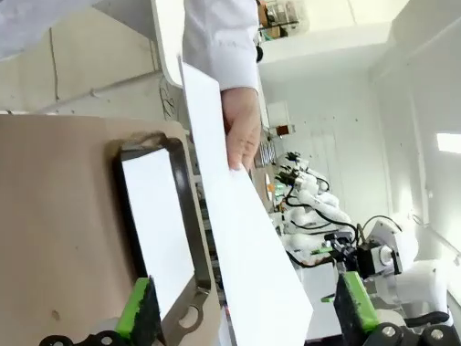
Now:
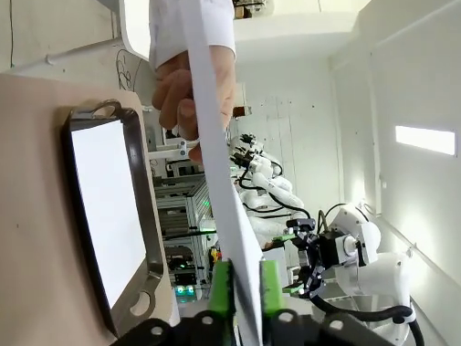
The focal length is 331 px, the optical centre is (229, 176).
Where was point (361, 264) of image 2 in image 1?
[396, 272]
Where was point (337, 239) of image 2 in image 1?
[373, 250]
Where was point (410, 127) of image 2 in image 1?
[451, 134]
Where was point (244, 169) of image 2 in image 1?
[290, 187]
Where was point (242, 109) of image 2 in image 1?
[285, 127]
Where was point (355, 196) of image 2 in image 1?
[403, 208]
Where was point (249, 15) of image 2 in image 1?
[285, 33]
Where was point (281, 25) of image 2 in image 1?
[317, 41]
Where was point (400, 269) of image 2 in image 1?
[435, 276]
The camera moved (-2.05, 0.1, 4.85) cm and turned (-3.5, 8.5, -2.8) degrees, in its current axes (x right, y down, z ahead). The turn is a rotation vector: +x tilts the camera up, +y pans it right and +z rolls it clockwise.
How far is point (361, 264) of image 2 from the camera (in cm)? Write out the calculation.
Same point in image 1: (396, 272)
Lens distortion: too large to triangulate
Estimated depth ≈ 57.4 cm
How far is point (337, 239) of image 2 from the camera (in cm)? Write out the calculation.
Same point in image 1: (373, 250)
Lens distortion: too large to triangulate
Estimated depth ≈ 59.8 cm
